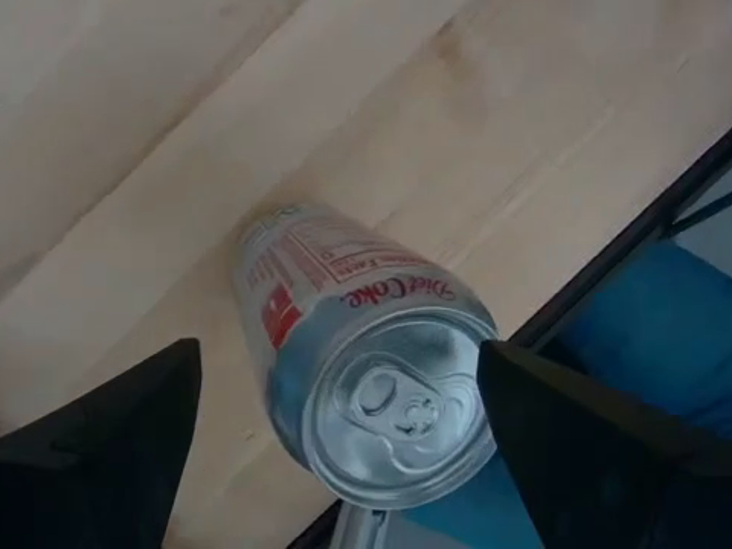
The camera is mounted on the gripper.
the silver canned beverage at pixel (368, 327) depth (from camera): 0.11 m
